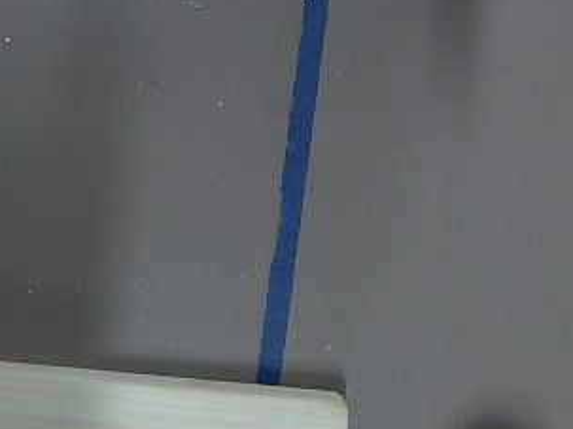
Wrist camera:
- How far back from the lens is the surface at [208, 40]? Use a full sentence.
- By my estimate, the surface at [208, 40] is 35.2 cm from the camera.
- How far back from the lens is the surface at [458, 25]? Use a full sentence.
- By my estimate, the surface at [458, 25] is 36.0 cm from the camera.
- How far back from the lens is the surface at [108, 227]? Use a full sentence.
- By my estimate, the surface at [108, 227] is 35.6 cm from the camera.
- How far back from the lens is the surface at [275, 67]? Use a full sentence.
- By my estimate, the surface at [275, 67] is 35.5 cm from the camera.
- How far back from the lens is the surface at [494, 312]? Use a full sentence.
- By my estimate, the surface at [494, 312] is 37.1 cm from the camera.
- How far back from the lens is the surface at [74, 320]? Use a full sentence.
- By my estimate, the surface at [74, 320] is 35.8 cm from the camera.
